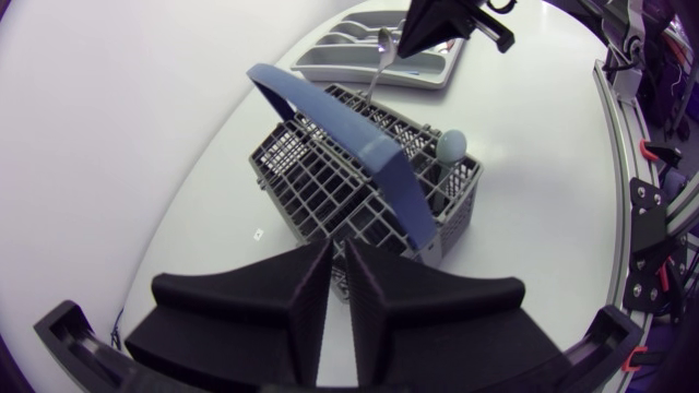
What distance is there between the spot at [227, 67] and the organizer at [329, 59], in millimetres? 308
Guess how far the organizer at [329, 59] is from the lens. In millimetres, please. 558
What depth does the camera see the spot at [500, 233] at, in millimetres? 236
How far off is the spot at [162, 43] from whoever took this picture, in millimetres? 437
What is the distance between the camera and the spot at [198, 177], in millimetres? 560
